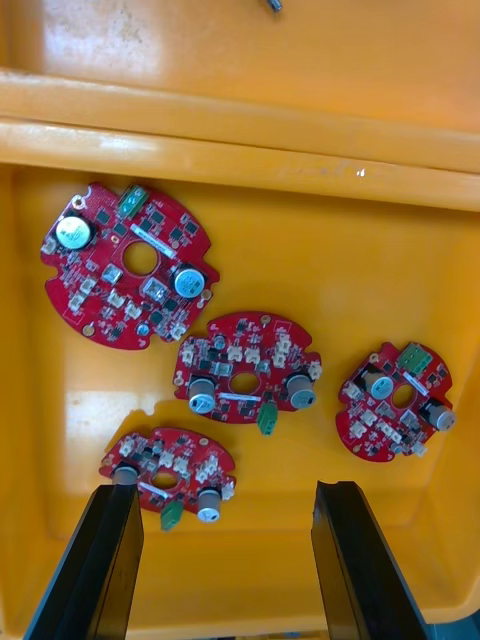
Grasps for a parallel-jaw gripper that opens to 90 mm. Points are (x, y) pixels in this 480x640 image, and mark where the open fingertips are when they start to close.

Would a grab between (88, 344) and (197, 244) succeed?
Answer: Yes

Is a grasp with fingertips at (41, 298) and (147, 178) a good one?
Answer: Yes

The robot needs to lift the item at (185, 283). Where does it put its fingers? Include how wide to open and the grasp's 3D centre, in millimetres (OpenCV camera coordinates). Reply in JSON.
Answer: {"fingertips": [[90, 345], [208, 254]], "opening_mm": 90, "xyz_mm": [-48, -5, 229]}

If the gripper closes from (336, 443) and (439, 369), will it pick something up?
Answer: Yes

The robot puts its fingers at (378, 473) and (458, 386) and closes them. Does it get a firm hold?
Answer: Yes

